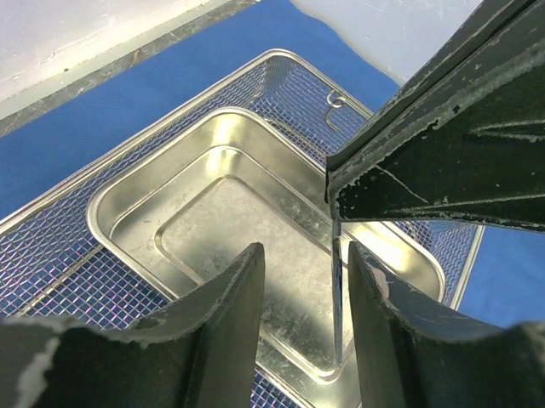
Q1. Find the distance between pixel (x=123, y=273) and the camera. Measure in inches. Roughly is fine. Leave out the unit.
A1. 11

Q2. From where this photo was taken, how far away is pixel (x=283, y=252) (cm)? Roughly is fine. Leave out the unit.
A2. 31

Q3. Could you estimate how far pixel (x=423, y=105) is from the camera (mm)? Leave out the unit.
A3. 71

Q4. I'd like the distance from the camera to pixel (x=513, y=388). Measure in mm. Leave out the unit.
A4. 32

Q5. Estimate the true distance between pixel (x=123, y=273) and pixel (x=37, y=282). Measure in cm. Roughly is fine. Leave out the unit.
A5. 5

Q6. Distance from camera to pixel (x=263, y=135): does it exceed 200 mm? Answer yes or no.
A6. Yes

